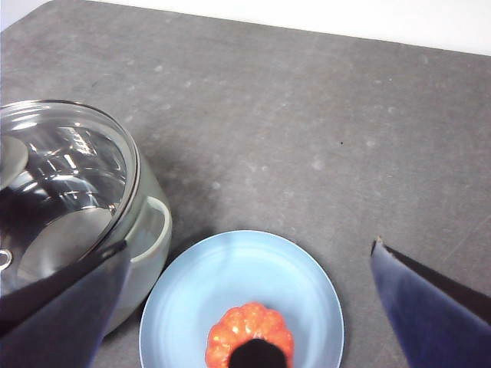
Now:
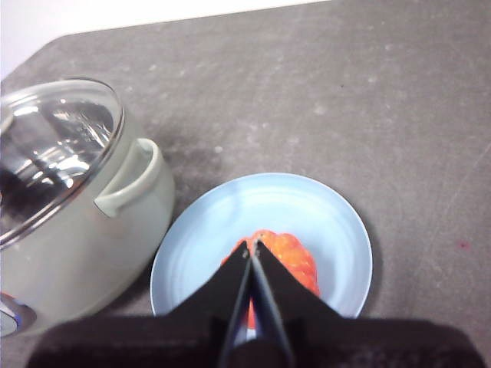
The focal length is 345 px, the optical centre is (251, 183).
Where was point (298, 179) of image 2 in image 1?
[288, 244]
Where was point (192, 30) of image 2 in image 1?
[203, 32]
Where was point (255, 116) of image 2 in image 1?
[256, 156]
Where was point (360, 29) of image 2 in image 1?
[368, 81]
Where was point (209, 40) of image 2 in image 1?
[220, 50]
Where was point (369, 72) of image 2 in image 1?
[369, 134]
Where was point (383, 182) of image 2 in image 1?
[363, 258]
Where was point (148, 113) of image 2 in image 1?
[149, 124]
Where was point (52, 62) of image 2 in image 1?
[49, 30]
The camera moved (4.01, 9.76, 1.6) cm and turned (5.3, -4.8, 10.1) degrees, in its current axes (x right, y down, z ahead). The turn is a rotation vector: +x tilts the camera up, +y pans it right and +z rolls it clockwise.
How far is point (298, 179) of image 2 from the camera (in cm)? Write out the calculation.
In image 1: (288, 244)
Lens distortion: small
With the camera's turn undone = (288, 244) rotated by (-5.3, 4.8, -10.1) degrees = (332, 268)
Shift in y = 268 - 179 = 89 px
Pixels from centre = 268 - 183 = 85 px
Depth = (focal length * move down - pixels from centre * move ahead) / shift = (345 * 9.76 - 85 * 1.6) / 89 = (3367.2 - 136) / 89 = 3231.2 / 89 = 36.3 cm
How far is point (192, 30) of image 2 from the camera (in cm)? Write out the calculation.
In image 1: (203, 32)
Lens distortion: small
With the camera's turn undone = (203, 32) rotated by (-5.3, 4.8, -10.1) degrees = (211, 78)
Shift in y = 78 - 30 = 48 px
Pixels from centre = 78 - 183 = -105 px
Depth = (focal length * move down - pixels from centre * move ahead) / shift = (345 * 9.76 - (-105) * 1.6) / 48 = (3367.2 - (-168)) / 48 = 3535.2 / 48 = 73.6 cm
